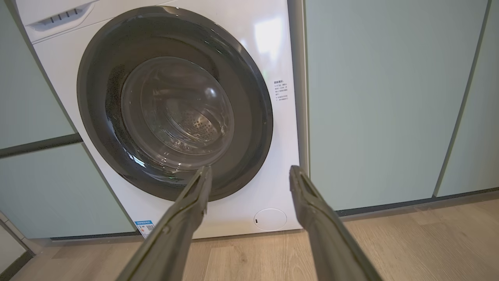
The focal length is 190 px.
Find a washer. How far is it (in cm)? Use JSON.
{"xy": [170, 70], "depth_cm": 47.1}
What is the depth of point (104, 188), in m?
0.64
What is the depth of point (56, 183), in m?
0.63
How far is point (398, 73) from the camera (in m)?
0.47
